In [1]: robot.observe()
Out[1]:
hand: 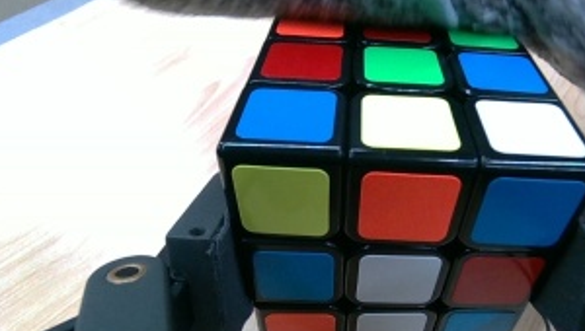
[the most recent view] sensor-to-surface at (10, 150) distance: 31 centimetres.
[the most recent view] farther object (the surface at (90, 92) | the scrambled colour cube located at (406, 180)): The surface at (90, 92).
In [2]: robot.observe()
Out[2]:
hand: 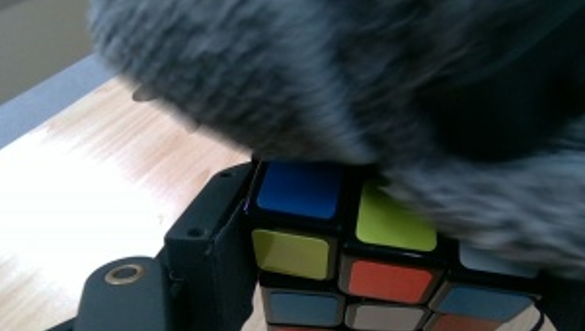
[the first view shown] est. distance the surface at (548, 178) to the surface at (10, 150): 33 centimetres.
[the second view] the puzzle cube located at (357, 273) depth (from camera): 8 centimetres.
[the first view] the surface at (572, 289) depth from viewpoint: 7 centimetres.
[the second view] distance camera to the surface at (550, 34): 5 centimetres.
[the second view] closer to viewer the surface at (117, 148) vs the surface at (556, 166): The surface at (556, 166).
